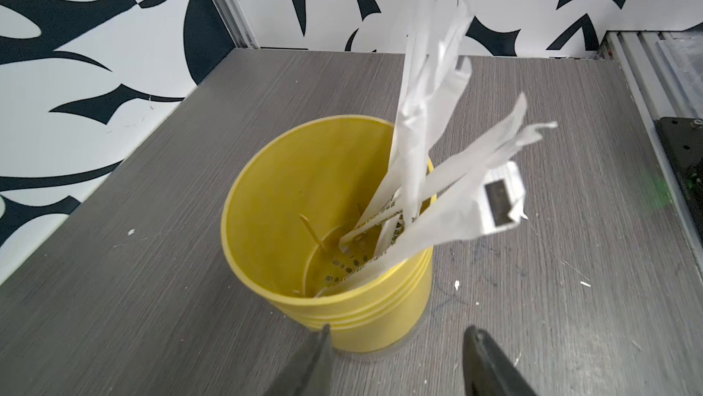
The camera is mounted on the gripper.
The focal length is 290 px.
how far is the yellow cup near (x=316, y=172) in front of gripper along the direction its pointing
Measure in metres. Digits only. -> 0.126
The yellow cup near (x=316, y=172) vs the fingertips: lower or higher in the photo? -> higher
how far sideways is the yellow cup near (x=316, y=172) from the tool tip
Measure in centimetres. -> left 5.4
